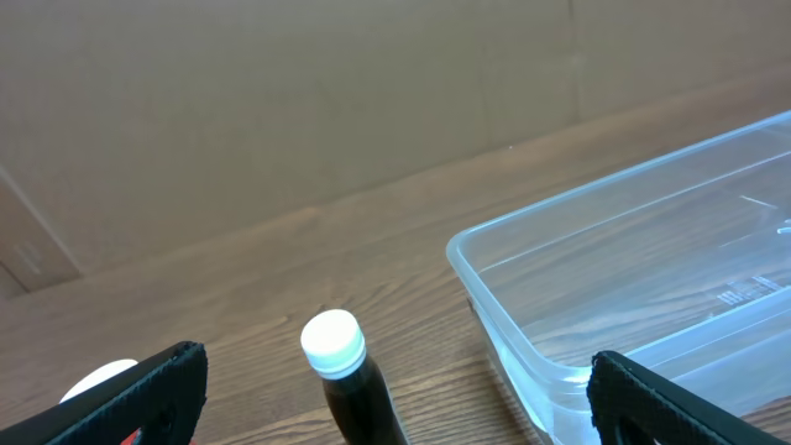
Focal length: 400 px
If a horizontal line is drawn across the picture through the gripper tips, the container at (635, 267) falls above it.
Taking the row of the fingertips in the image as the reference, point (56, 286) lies above it.
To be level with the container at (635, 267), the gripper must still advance 0.214 m.
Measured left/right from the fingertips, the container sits 0.200 m right.
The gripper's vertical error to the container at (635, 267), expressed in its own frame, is 0.108 m down.
